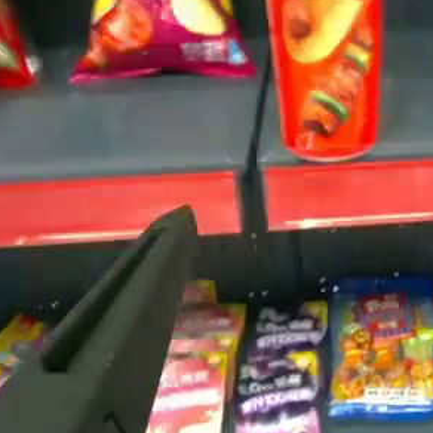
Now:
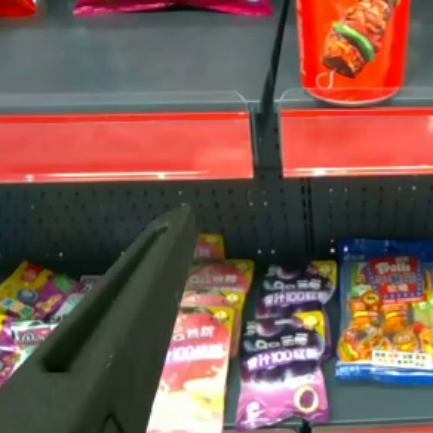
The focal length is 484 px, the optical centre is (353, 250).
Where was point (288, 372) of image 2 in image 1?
[282, 415]
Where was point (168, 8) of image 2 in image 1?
[158, 73]
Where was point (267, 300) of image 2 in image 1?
[260, 342]
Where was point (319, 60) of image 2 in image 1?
[298, 123]
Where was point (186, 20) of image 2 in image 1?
[175, 84]
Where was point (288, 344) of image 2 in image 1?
[282, 386]
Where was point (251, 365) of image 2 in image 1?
[245, 409]
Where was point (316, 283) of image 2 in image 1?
[307, 324]
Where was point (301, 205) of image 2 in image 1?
[291, 248]
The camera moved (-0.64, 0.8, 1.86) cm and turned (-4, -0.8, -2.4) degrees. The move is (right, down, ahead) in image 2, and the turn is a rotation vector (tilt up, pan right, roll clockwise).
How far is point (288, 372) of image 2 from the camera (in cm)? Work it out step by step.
Match in image 1: (282, 415)
Lens distortion: small
Without the rotation = (282, 415) rotated by (4, 0.8, 2.4) degrees = (284, 375)
Disparity in x = 284 - 288 = -4 px, too small to triangulate
Depth ≈ 59.9 cm
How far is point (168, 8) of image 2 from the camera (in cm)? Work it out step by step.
Match in image 1: (158, 73)
Lens distortion: small
Without the rotation = (158, 73) rotated by (4, 0.8, 2.4) degrees = (169, 27)
Disparity in y = 27 - 8 = 19 px
Pixels from centre = 27 - 250 = -223 px
Depth = (focal length · move down - pixels from centre · move ahead) / disparity = (484 · 0.8 - (-223) · 1.86) / 19 = (387.2 - (-414.78)) / 19 = 801.98 / 19 = 42.2 cm
